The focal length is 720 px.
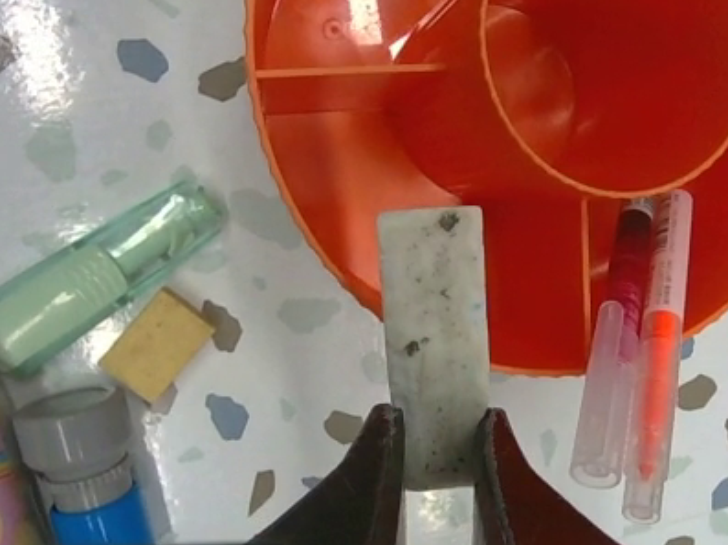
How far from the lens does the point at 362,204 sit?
22.8 cm

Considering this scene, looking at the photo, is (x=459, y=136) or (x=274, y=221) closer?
(x=459, y=136)

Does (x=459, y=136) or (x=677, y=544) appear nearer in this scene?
(x=459, y=136)

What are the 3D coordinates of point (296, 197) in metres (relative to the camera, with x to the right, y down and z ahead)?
(-0.019, -0.022, 0.219)

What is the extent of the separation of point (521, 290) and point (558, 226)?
29 millimetres

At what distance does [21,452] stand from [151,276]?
6.6 cm

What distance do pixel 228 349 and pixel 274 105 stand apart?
3.75 inches

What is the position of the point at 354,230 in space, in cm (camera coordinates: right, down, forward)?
(-0.2, -1.3, 22.6)

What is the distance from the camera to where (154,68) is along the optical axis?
0.246 m

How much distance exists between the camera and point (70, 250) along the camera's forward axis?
237mm

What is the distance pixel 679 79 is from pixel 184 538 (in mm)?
220

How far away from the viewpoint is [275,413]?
261 mm

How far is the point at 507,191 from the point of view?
0.198 metres

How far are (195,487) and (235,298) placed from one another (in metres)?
0.069

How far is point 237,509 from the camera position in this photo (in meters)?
0.262

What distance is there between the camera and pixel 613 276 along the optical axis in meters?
0.182

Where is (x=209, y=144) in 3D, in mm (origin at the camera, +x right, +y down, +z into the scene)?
(-50, -42, 250)

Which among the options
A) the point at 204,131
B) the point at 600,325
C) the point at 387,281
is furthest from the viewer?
the point at 204,131

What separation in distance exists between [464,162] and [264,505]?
14.8cm

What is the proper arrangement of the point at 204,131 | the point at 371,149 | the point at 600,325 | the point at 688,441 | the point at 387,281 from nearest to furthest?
the point at 387,281 → the point at 600,325 → the point at 371,149 → the point at 204,131 → the point at 688,441

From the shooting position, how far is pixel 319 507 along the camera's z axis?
0.092 meters

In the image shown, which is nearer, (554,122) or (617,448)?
(617,448)

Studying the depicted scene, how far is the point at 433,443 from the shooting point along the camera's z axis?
139 millimetres
